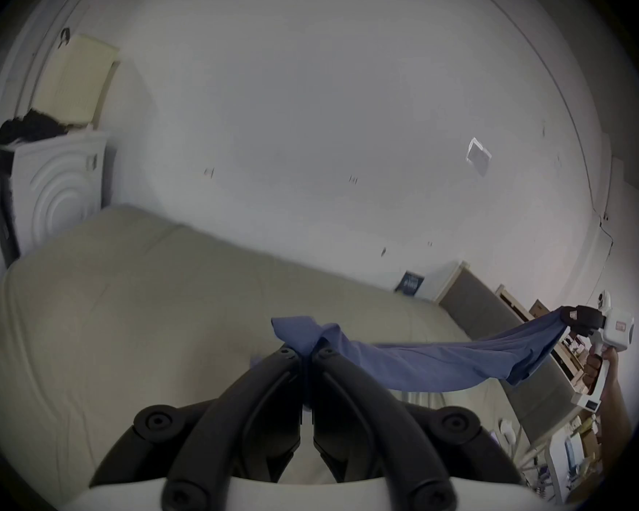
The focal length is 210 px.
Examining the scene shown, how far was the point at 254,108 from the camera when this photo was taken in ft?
1.909

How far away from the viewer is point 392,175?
0.730 metres

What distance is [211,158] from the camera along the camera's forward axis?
2.117 feet

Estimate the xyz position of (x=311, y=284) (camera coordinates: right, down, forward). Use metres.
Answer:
(-0.028, 0.108, 0.748)

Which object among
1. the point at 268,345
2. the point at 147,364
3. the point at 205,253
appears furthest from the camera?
the point at 205,253

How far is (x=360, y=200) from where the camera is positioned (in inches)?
30.34

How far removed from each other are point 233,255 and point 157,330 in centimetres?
39.4

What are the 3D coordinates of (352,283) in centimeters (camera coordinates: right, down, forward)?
(14.5, 12.2, 88.8)

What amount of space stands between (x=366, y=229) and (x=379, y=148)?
33.0 cm

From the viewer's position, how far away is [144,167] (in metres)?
0.610

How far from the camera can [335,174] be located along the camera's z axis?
0.722 meters

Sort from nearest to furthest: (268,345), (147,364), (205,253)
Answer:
(147,364)
(268,345)
(205,253)

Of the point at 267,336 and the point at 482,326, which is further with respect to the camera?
the point at 482,326

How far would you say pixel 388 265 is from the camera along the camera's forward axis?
3.062 ft

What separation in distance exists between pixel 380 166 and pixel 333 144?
200 mm

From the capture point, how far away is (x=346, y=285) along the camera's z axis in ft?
2.767

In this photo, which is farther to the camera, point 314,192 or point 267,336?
point 314,192

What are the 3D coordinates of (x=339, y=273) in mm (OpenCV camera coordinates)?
(89, 81, 919)

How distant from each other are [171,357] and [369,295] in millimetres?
739

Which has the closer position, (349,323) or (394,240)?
(349,323)

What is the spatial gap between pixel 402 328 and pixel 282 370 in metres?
0.778

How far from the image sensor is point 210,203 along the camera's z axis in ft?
2.390

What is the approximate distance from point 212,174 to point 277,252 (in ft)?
1.352
